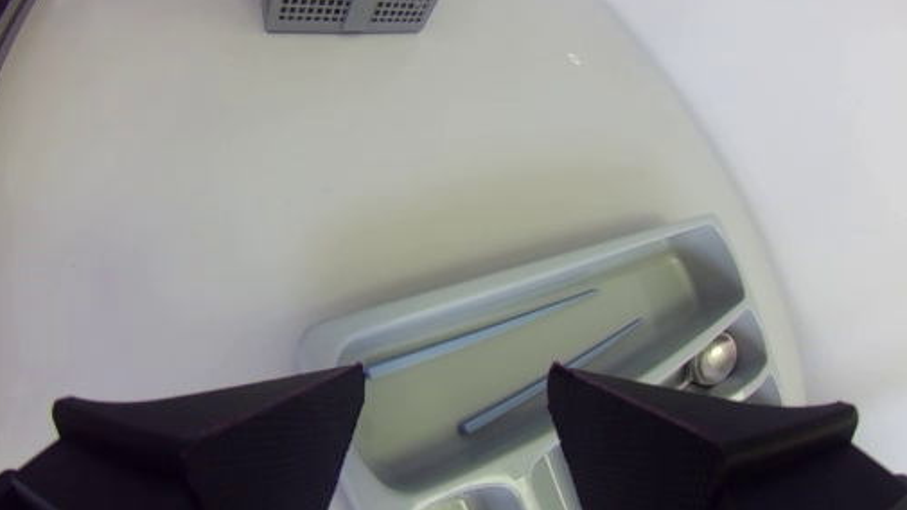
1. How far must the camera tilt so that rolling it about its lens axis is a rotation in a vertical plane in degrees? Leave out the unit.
54
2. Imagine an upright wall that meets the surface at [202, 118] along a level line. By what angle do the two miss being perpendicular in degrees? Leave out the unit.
0
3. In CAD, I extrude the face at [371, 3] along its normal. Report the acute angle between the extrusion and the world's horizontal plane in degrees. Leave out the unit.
1
